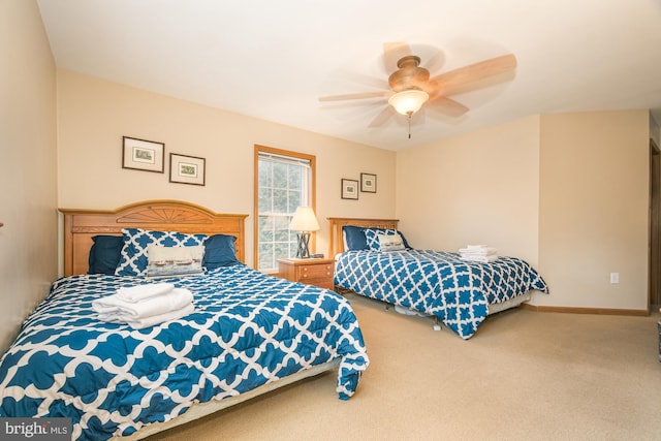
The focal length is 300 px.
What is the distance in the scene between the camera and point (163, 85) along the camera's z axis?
2.96 meters

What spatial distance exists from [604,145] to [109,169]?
5536 millimetres

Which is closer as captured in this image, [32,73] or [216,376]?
[216,376]

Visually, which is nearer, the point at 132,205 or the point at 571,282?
the point at 132,205

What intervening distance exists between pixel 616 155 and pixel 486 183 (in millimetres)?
1407

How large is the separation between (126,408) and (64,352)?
0.32 meters

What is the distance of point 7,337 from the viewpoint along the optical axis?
136cm

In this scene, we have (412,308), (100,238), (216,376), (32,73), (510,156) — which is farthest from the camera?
(510,156)

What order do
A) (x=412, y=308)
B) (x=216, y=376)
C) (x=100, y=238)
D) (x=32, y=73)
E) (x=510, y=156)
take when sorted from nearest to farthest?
1. (x=216, y=376)
2. (x=32, y=73)
3. (x=100, y=238)
4. (x=412, y=308)
5. (x=510, y=156)

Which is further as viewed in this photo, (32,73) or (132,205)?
(132,205)

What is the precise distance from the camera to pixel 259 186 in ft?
12.8

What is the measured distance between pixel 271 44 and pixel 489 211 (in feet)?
11.4

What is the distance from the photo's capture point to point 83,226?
8.88ft

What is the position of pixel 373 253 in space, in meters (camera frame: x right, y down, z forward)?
(0.59, 0.45, 4.05)

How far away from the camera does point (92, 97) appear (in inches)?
110

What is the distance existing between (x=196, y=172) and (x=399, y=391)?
116 inches

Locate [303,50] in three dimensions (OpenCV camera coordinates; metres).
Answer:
(-0.22, -1.35, 2.35)

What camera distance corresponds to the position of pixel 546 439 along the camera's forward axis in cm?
147

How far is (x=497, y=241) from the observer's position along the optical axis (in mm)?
4047

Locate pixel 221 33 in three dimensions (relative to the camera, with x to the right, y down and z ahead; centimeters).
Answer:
(-80, -137, 217)

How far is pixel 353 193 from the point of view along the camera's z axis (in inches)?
189

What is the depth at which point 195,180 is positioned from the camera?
3.37 meters

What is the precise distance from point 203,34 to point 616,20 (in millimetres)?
2848
